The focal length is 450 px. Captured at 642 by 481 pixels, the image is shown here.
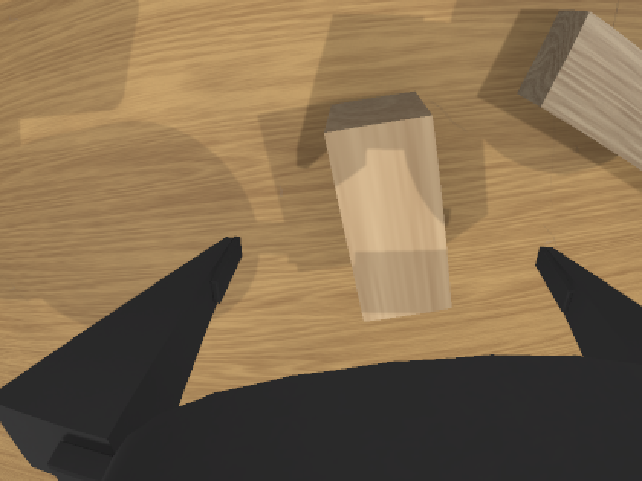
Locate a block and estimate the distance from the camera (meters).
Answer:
(390,203), 0.117 meters

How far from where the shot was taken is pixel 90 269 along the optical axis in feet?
0.591

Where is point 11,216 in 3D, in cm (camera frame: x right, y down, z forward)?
(-14.2, -0.7, 17.1)

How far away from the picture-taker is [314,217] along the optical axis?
0.159m

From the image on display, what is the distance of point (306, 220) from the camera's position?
0.525 ft

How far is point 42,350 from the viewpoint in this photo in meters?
0.213

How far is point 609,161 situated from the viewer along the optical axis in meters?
0.140

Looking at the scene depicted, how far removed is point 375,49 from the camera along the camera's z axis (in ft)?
0.424

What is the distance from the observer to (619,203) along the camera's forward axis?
0.148 m

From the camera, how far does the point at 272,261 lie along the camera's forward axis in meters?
0.170

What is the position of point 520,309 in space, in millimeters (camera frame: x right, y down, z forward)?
(83, 31, 174)

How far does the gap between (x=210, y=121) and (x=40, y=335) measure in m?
0.160
